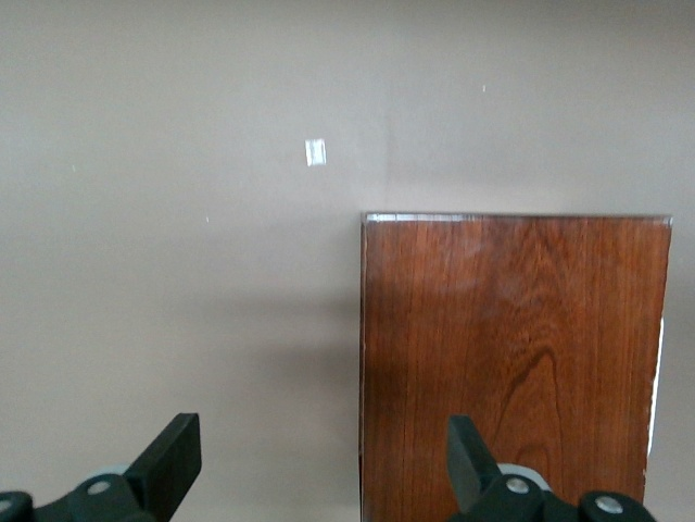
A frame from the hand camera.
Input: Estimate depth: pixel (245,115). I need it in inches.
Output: About 21.1 in
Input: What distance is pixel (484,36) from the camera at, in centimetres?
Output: About 52.4 cm
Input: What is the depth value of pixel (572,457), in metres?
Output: About 0.373 m
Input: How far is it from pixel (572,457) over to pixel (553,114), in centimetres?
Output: About 40.4 cm
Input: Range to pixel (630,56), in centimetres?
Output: About 52.7 cm
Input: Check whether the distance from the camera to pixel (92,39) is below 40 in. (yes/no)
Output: Yes
